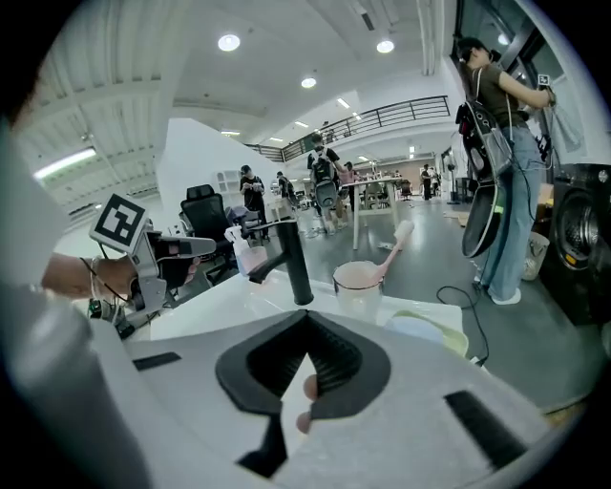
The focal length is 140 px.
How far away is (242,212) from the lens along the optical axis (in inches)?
83.05

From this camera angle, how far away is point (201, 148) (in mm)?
2792

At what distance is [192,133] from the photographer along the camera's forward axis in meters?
2.499

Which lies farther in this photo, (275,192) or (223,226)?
(275,192)

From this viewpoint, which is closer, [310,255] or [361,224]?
[310,255]

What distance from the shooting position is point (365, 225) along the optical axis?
255.0 cm

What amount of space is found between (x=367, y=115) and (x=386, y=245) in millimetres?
5833

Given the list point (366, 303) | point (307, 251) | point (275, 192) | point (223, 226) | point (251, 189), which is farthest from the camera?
point (275, 192)

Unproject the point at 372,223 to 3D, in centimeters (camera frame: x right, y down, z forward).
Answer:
(121.5, -29.2, 254.9)

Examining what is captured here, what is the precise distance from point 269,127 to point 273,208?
5.322 metres

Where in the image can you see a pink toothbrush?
(395, 243)

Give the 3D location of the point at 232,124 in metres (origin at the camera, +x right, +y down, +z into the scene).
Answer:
(-3.867, -5.885, 5.671)

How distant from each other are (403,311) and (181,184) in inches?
149.31

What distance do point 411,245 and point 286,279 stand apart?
1613mm

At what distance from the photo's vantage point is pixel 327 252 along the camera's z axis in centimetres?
177.4

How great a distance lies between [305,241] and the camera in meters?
2.414

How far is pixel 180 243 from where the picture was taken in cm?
17.5

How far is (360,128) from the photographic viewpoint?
4428mm
